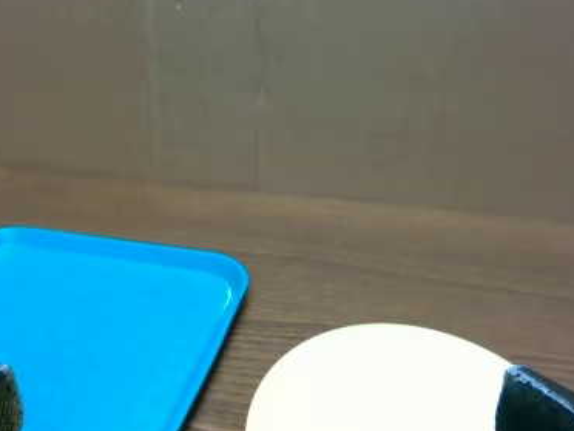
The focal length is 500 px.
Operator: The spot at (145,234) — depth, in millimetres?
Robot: Somewhere near 542 mm.
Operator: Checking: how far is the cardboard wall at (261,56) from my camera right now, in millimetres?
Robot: 586 mm.
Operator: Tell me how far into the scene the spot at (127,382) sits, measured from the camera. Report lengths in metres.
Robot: Roughly 0.34 m.
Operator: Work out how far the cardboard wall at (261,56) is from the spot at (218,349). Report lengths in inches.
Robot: That's roughly 14 in.
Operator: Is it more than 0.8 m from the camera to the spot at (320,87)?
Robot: No.
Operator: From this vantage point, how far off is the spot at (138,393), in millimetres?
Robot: I'd say 332 mm.
